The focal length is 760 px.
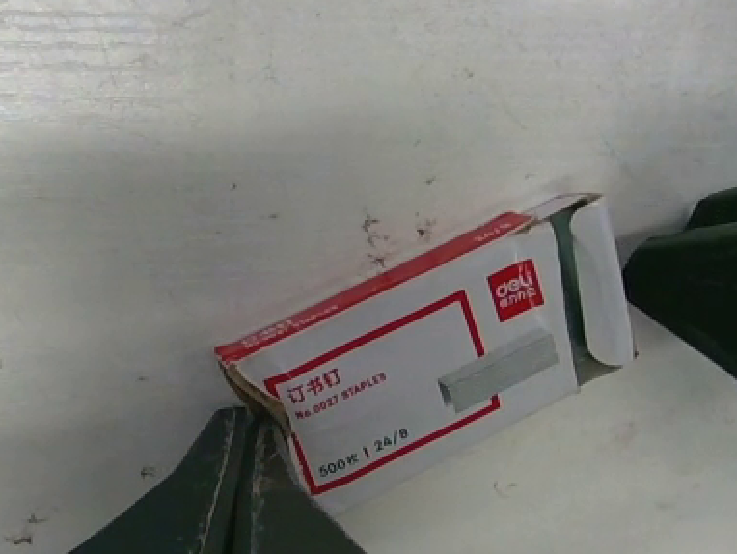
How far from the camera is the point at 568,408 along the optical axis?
0.583ft

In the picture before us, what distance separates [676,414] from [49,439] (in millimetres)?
145

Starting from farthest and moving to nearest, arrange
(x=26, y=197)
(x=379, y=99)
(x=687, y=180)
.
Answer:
(x=687, y=180) → (x=379, y=99) → (x=26, y=197)

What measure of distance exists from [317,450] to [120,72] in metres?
0.08

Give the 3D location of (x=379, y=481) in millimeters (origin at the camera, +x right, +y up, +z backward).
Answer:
(2, -40, -148)

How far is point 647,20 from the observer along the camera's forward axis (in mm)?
167

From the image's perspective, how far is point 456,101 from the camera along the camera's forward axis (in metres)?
0.15

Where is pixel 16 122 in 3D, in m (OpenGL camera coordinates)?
(-0.059, 0.026, -0.124)

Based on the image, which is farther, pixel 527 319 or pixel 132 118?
pixel 527 319

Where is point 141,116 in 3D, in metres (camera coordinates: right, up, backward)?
(-0.040, 0.028, -0.132)

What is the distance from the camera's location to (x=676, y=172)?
6.97 inches

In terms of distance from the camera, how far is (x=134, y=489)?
142 mm

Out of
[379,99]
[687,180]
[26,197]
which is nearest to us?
[26,197]

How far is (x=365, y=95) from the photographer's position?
147 millimetres

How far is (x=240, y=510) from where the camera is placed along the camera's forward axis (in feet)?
0.30

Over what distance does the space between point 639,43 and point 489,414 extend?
8.2 cm

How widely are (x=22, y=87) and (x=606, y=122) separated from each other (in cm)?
11.6

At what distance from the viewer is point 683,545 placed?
200mm

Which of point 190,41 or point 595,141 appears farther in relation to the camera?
point 595,141

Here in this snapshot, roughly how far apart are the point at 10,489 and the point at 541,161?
0.12 meters

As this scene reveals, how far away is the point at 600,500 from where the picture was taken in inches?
7.35

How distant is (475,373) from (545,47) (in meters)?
0.07

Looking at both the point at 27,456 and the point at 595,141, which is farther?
the point at 595,141
